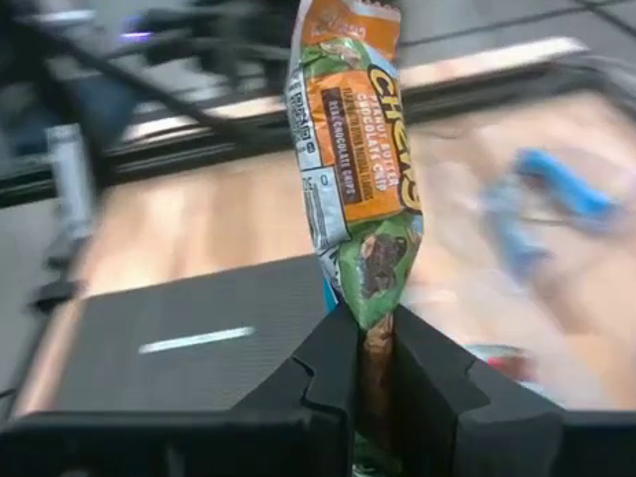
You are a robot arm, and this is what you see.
> Camera distance of the held granola bar seen at x=354, y=158?
Roughly 9.1 cm.
> Calculate the distance from the held granola bar seen at x=354, y=158 to the surface at x=217, y=289.
Roughly 42.3 cm.
> the surface at x=129, y=82 vs the surface at x=422, y=357, which is further away
The surface at x=129, y=82.
> How far does the surface at x=310, y=119 lie from the point of view of this shot?
Roughly 9.4 cm.
> Estimate the camera's range to the surface at x=533, y=204.
Roughly 49.0 cm.
> Is the surface at x=22, y=203 more in the foreground than the surface at x=217, y=289? Return a boolean.
False
